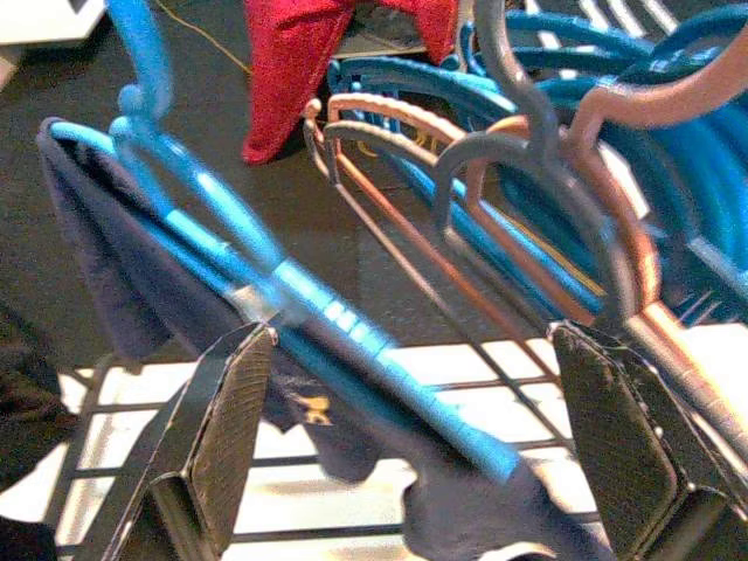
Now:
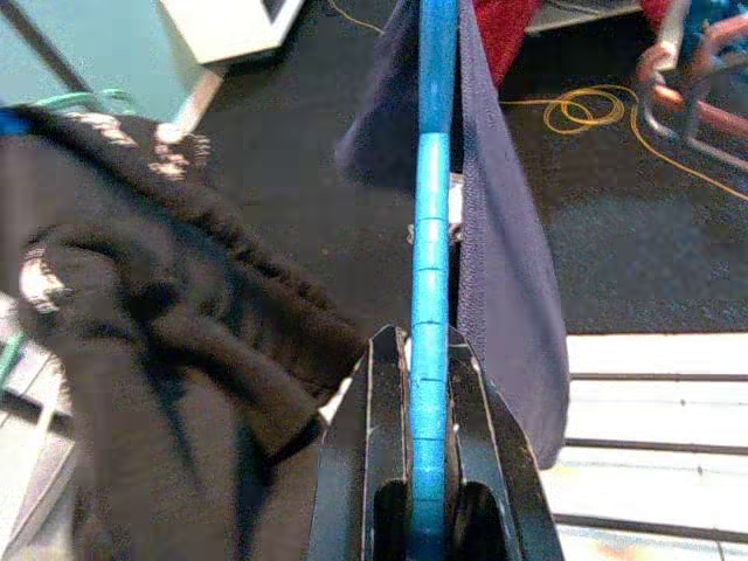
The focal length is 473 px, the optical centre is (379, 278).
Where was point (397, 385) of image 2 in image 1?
on the gripper
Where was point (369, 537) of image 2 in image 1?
on the gripper
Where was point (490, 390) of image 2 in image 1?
on the gripper
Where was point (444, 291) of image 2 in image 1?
moved
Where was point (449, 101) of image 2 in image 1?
moved
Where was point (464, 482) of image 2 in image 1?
on the gripper
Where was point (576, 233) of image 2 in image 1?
[379, 252]
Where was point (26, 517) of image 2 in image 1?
out of view
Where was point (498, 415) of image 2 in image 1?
on the gripper
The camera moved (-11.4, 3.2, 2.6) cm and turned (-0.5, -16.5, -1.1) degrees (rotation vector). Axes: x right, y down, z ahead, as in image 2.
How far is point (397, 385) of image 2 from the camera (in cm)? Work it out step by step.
Same point in image 1: it moves with the camera, so can't triangulate
Estimated depth ≈ 7.9 cm
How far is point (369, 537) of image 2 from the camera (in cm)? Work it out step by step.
Same point in image 1: it moves with the camera, so can't triangulate
Estimated depth ≈ 6.0 cm
